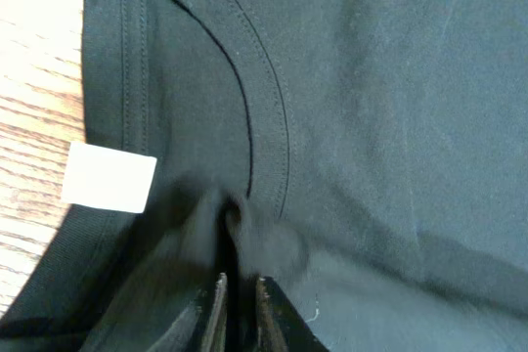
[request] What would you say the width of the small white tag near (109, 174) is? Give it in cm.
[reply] About 3.7 cm, judging by the image.
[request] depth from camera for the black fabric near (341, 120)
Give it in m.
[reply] Roughly 0.168 m from the viewpoint.
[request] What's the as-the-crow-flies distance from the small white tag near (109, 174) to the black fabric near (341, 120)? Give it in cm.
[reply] ~11.9 cm
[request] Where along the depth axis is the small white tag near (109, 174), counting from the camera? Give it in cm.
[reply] It's about 14.2 cm away.
